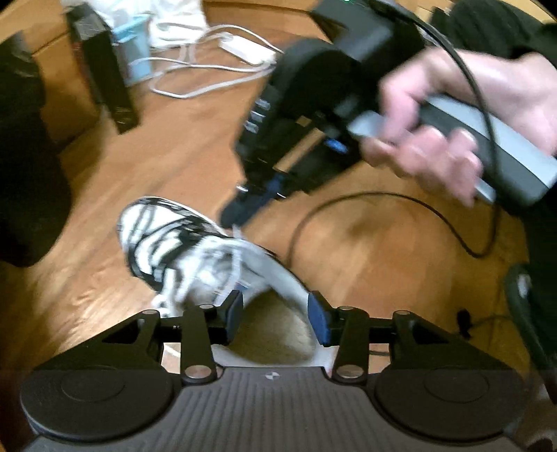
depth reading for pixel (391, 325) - 9 centimetres
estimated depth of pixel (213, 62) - 58 centimetres
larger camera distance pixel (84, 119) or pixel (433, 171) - Pixel (84, 119)
